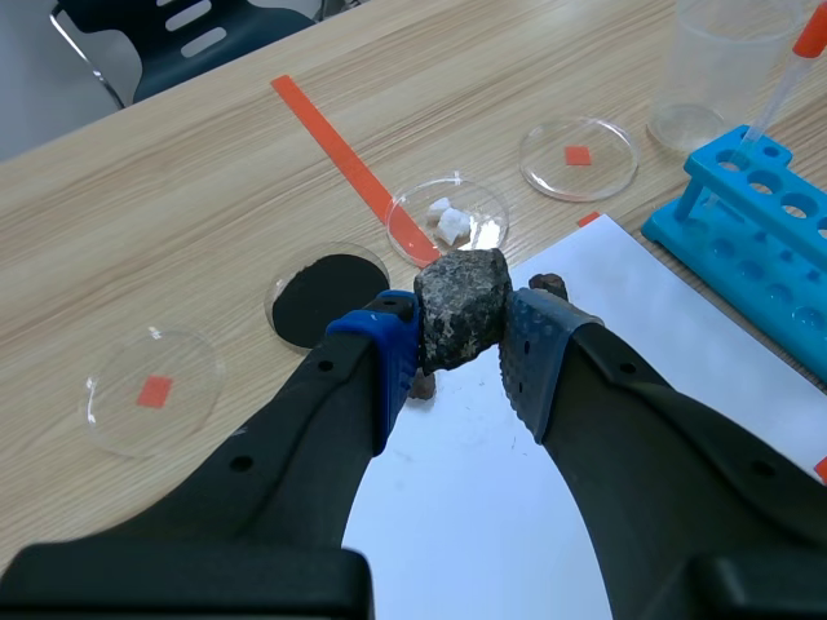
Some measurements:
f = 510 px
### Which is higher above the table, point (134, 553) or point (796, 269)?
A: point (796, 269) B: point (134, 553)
B

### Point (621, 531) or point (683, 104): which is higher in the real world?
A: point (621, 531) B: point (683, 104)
A

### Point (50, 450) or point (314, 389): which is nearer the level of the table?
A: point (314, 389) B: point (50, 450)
B

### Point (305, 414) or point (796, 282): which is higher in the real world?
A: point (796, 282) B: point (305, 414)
B

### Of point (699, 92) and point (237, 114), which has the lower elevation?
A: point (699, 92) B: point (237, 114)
B

